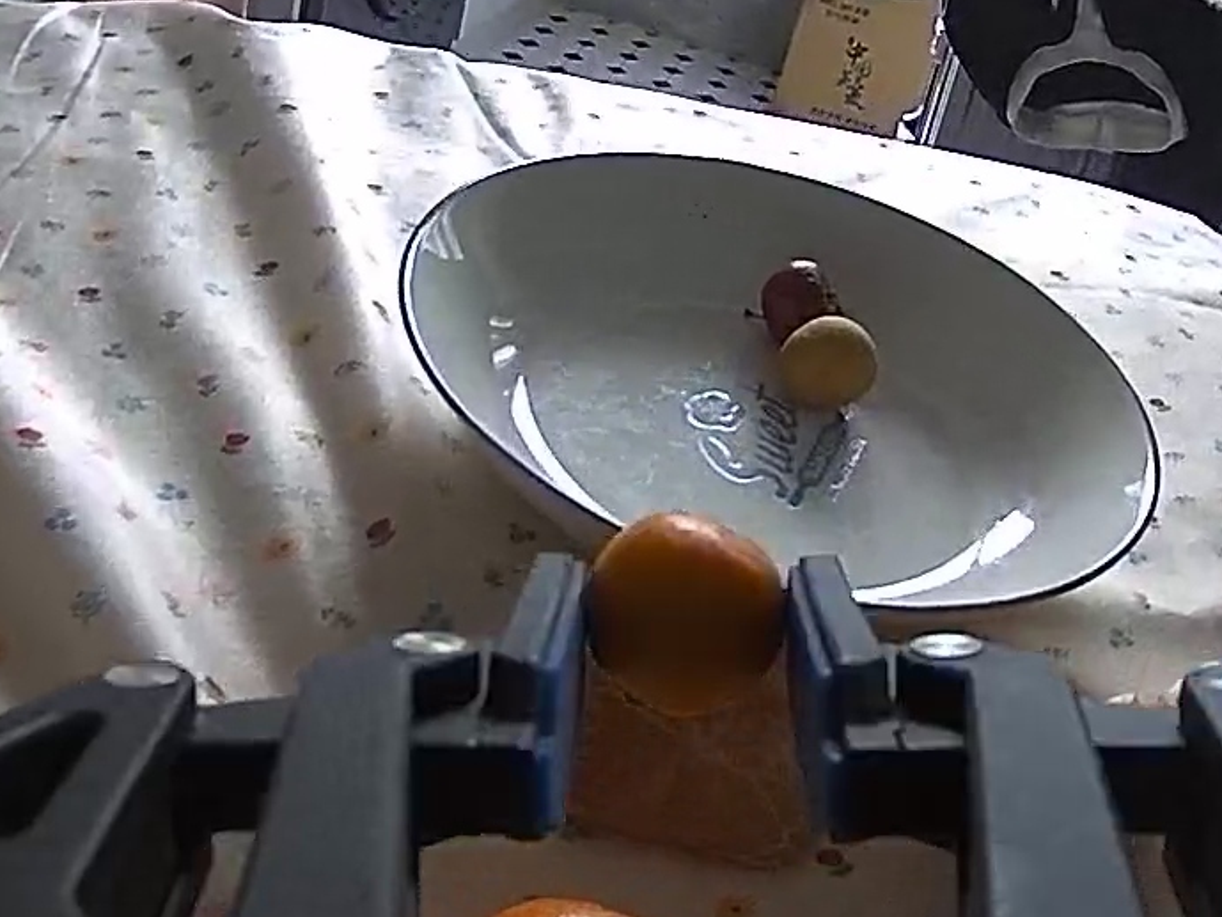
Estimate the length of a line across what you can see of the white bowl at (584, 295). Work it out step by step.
Physical size ≈ 20.4 cm
Edge pixels: (401, 290), (1157, 465)
Size in the image = sqrt((1157 - 401)^2 + (465 - 290)^2) = 776 px
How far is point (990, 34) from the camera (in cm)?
130.1
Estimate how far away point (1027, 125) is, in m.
1.308
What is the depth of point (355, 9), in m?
1.857
